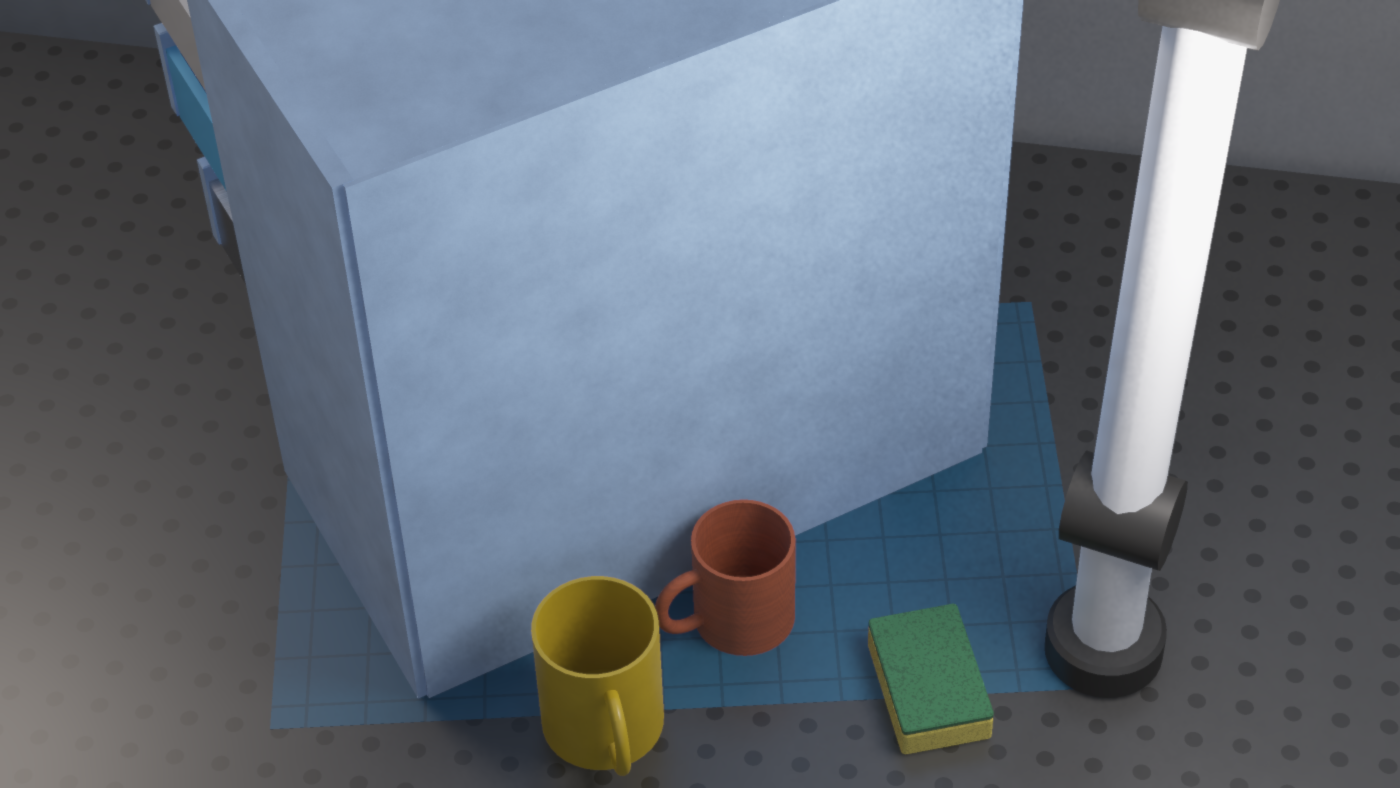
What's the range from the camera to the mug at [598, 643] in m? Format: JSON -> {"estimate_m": 2.01}
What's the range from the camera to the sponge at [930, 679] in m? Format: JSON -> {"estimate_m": 1.99}
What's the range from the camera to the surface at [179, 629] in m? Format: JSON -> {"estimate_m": 2.07}
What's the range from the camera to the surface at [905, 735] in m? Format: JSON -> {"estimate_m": 1.96}
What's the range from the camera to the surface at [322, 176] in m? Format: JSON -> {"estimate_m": 1.65}
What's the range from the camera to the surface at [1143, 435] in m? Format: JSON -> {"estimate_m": 1.83}
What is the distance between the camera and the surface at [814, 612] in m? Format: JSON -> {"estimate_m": 2.07}
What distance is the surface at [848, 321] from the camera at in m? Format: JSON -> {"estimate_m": 1.97}
